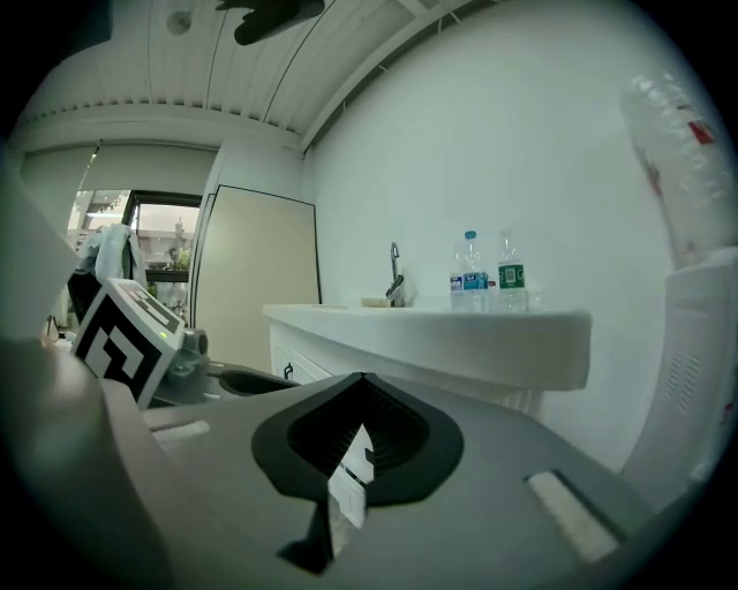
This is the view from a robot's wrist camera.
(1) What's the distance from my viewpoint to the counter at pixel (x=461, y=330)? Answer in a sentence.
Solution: It's roughly 11.7 cm from the lens.
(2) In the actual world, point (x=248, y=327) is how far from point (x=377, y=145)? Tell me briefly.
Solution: About 151.3 cm apart.
